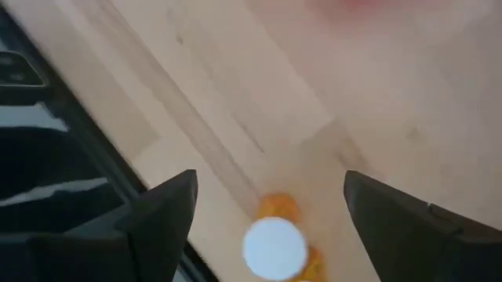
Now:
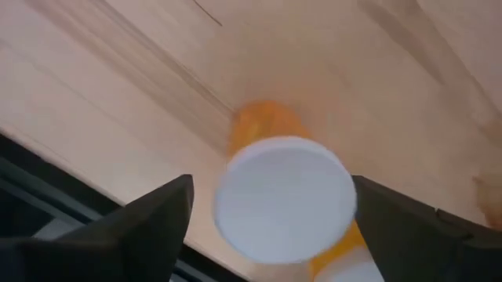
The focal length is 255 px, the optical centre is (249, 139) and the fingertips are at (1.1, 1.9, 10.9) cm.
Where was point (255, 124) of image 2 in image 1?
[272, 206]
